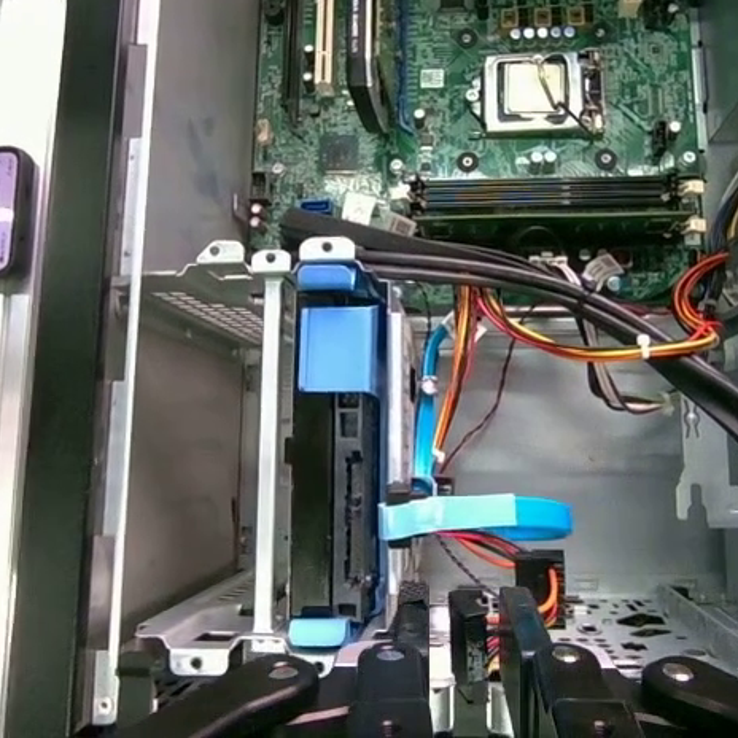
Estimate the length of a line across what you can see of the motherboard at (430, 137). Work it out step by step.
True size ≈ 24.3 cm
Edge pixels: (256, 137), (700, 137)
Apparent size = 700 − 256 = 444 px
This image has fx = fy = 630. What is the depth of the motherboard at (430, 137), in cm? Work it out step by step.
Distance = focal length × true size / apparent size = 630 × 24.3 / 444 = 34.5 cm
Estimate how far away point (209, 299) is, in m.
0.234
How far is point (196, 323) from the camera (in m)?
0.269
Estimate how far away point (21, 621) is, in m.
0.169
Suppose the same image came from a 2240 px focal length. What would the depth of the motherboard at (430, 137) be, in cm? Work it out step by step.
Distance = focal length × true size / apparent size = 2240 × 24.3 / 444 = 122.6 cm
